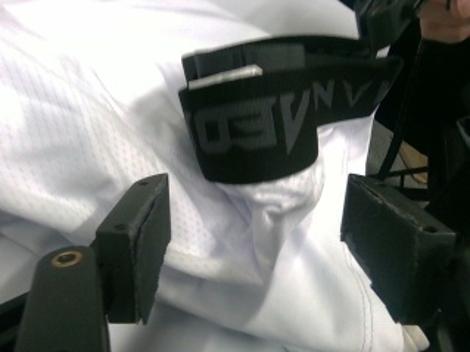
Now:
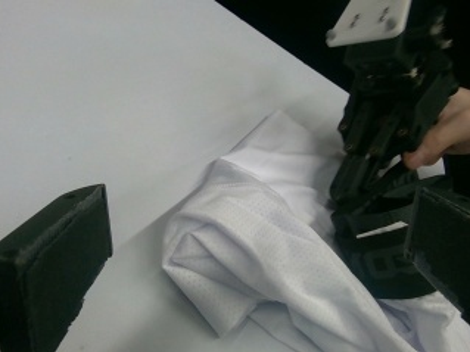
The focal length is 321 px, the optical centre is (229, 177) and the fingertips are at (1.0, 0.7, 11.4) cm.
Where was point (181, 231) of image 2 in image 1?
out of view
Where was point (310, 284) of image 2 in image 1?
[53, 178]
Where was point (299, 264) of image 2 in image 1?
[36, 146]
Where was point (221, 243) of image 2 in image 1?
out of view
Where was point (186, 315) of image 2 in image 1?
out of view
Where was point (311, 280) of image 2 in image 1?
[56, 172]
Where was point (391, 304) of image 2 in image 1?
[229, 191]
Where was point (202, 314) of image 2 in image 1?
out of view
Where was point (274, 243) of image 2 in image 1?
out of view
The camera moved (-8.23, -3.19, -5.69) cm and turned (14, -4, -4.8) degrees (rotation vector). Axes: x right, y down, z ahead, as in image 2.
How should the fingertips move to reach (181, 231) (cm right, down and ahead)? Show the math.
Match in image 1: out of view, so can't triangulate
Depth by eye: about 14.9 cm
Right of the camera = (x - centre x) * depth / focal length = (181 - 229) * 14.9 / 321 = -2.2 cm
Down from the camera = (y - centre y) * depth / focal length = (231 - 177) * 14.9 / 321 = 2.5 cm
From the fingertips = (right, down, depth) - fingertips = (-2.2, 2.5, 14.9) - (1.0, 0.7, 11.4) = (-3.2, 1.8, 3.5) cm
Between the fingers? no
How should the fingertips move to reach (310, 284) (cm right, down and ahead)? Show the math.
Match in image 1: (53, 178)
Lens distortion: small
Corrected for the turn = (53, 178) rotated by (-14, 4, 4.8) degrees = (74, 243)
Shift in x = 74 - 310 = -236 px
Pixels from centre = 74 - 229 = -155 px
Depth = (focal length * move right - pixels from centre * move ahead) / shift = (321 * (-8.23) - (-155) * (-5.69)) / (-236) = (-2641.83 - 881.95) / (-236) = -3523.78 / (-236) = 14.9 cm
Right of the camera = (x - centre x) * depth / focal length = (310 - 229) * 14.9 / 321 = 3.8 cm
Down from the camera = (y - centre y) * depth / focal length = (284 - 177) * 14.9 / 321 = 5.0 cm
From the fingertips = (right, down, depth) - fingertips = (3.8, 5.0, 14.9) - (1.0, 0.7, 11.4) = (2.8, 4.3, 3.5) cm
Between the fingers? no
